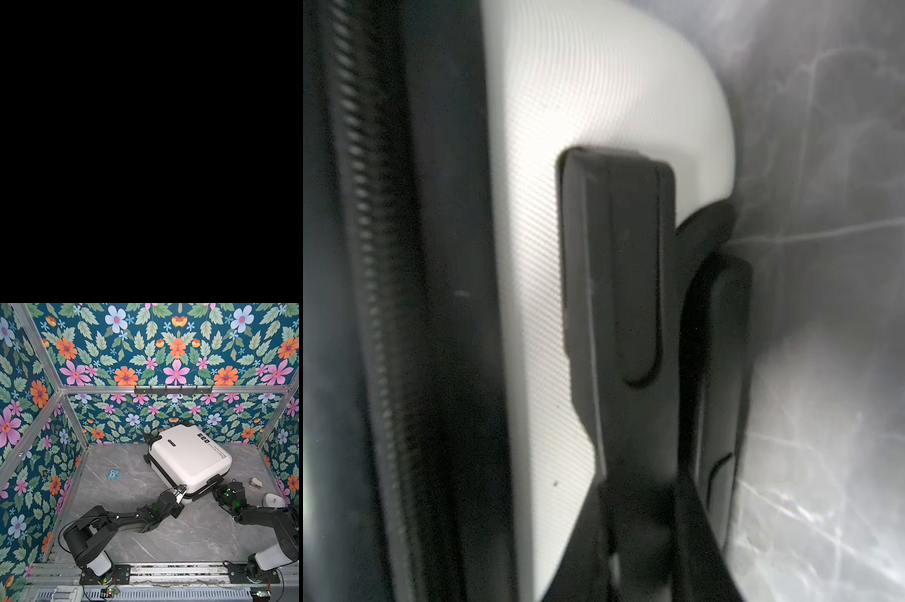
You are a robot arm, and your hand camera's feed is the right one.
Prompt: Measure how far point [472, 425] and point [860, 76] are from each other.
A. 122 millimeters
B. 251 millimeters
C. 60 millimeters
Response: A

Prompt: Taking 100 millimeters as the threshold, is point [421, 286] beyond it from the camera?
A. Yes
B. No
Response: B

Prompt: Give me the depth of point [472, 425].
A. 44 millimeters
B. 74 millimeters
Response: B

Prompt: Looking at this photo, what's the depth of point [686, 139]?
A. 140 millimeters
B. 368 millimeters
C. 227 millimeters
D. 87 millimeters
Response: D

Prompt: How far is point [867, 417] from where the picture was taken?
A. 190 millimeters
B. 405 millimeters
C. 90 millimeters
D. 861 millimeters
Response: C

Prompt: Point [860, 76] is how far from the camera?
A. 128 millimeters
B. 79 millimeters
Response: B

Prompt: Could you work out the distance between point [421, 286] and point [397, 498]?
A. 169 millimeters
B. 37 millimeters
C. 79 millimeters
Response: B

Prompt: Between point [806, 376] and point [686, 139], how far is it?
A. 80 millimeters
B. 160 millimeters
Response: A

